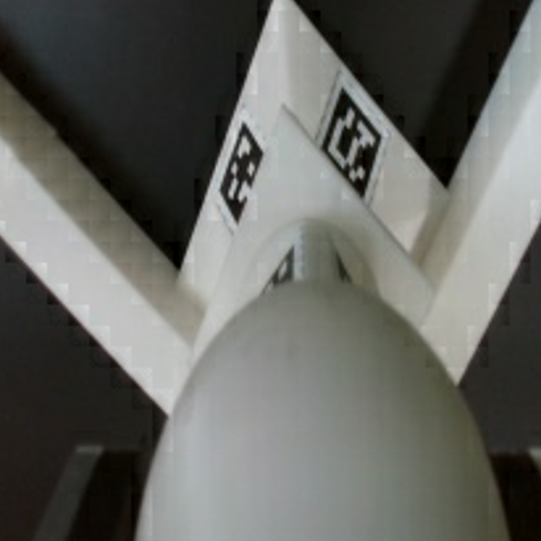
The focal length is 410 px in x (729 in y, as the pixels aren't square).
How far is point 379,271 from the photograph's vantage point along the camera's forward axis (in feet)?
0.404

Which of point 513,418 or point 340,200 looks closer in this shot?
point 340,200

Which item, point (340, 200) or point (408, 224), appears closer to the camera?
point (340, 200)

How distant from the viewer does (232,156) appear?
0.580 ft

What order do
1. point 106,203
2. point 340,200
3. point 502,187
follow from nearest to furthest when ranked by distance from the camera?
point 340,200 → point 502,187 → point 106,203

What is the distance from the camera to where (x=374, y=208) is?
0.535ft

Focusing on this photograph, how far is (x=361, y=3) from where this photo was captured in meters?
0.171

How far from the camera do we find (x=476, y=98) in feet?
0.568

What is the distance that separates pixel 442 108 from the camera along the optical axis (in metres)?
0.175

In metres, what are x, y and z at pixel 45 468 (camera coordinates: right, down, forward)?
(-0.119, 0.059, 0.226)

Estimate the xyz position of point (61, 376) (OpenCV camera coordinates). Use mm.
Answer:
(-106, 30, 215)

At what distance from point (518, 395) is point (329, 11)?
0.441ft

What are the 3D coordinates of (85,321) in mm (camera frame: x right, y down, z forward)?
(-76, 12, 175)

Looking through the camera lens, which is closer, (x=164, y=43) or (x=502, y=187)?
(x=502, y=187)

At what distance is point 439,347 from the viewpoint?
0.530 ft

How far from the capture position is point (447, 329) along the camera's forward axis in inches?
6.29

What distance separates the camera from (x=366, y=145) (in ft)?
0.543

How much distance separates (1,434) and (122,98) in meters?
0.125

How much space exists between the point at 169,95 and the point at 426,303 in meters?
0.121

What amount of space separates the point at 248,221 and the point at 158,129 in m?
0.081

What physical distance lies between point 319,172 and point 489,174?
0.072 meters

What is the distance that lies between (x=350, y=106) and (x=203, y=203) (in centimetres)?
6.8

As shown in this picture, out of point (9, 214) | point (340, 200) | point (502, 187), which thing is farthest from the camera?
point (9, 214)
